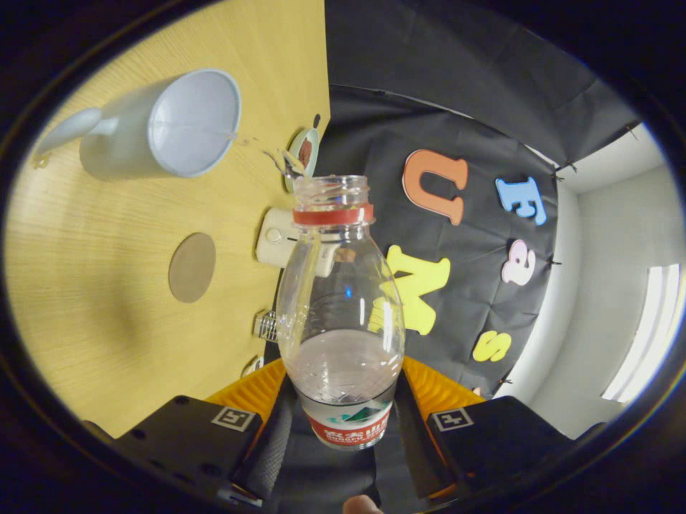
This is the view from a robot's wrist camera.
Q1. For this image, determine the depth of the bottle @ (340, 314).
A1. Around 86 mm.

Q2. Is the round coaster @ (192, 267) more than 450 mm from where the picture was taken? (yes/no)
A2. No.

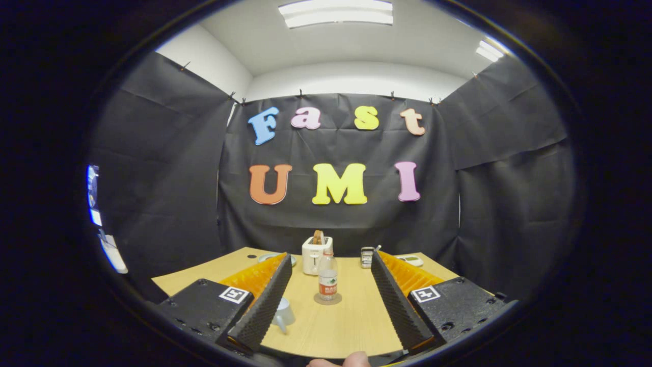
Q3. For this image, determine the depth of the toaster @ (317, 255).
A3. Around 673 mm.

Q4. Is the coaster @ (328, 298) more than 200 mm from where the picture was taken? (yes/no)
A4. Yes.

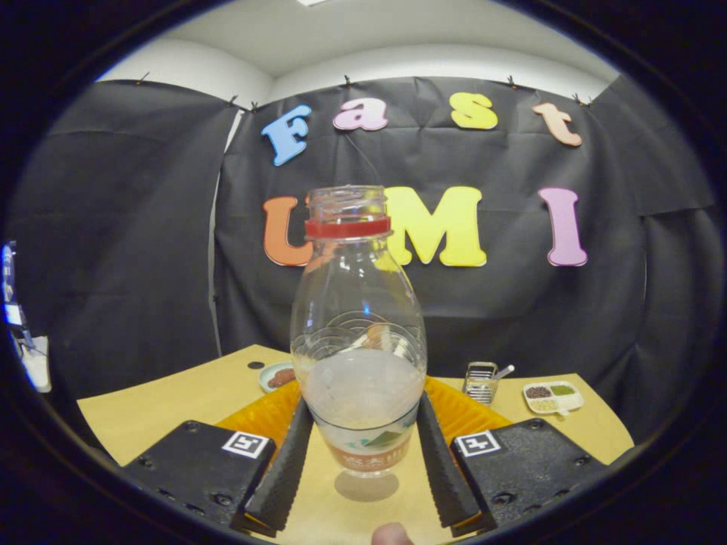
Q5. For this image, determine the depth of the small plate @ (276, 376).
A5. Around 601 mm.

Q6. Is the table @ (174, 397) more than 300 mm from where the picture was taken? (yes/no)
A6. Yes.

